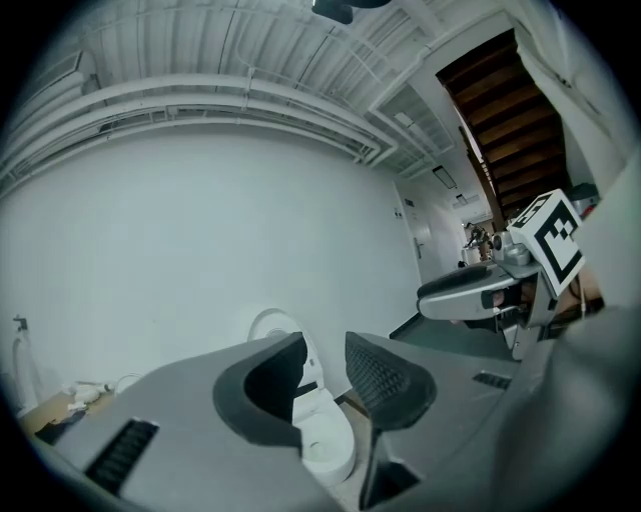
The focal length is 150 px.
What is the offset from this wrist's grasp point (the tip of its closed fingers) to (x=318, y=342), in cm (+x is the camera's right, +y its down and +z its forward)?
(-3.6, 58.5, 93.8)

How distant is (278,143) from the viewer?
124.3 cm

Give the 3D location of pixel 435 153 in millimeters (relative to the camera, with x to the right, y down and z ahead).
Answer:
(1713, -1594, 1724)

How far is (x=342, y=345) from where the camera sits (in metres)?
1.138

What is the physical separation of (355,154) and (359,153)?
0.247 feet

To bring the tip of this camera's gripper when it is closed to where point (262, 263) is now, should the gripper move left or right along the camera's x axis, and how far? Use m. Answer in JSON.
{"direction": "left", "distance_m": 0.409}

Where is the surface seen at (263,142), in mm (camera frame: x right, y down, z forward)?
(-548, -1078, 1163)

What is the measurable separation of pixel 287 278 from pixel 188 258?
65.8 cm

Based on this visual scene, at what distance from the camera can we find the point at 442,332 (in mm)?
1334

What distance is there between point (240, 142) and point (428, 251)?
116.57 inches

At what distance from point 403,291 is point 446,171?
2.366m

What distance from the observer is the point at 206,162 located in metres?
0.881

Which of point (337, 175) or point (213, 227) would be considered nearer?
point (213, 227)

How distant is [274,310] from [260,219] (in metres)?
0.640

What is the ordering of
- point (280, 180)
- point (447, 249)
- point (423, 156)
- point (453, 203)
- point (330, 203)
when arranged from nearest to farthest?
point (280, 180) → point (330, 203) → point (423, 156) → point (447, 249) → point (453, 203)

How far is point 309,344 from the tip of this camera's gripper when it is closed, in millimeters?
914

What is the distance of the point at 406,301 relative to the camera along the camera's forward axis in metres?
1.694

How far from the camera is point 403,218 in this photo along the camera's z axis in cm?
205.2

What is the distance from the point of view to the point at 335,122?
1168 mm

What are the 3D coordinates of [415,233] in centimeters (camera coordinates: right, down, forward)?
(145.8, -38.2, 216.5)

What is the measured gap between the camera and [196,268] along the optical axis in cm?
76.3

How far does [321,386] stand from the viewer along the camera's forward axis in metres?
0.760

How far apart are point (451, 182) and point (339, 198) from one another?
2.876m

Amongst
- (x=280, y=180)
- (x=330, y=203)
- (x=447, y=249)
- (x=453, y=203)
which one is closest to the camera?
(x=280, y=180)

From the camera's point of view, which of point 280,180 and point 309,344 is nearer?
point 309,344

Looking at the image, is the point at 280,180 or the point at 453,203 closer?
the point at 280,180

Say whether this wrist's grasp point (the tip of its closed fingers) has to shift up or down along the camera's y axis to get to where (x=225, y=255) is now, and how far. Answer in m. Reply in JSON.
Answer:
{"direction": "up", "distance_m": 0.067}
